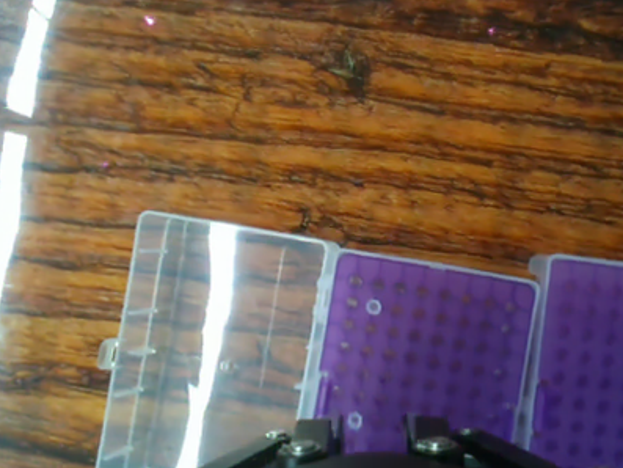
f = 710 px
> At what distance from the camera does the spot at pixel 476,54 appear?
31.6 centimetres
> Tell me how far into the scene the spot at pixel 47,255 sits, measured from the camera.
34.0 centimetres
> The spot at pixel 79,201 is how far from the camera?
33.8 centimetres
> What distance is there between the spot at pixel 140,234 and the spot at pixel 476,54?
17.2 centimetres
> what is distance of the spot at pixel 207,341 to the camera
33.0 centimetres
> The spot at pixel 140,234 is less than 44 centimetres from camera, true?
yes
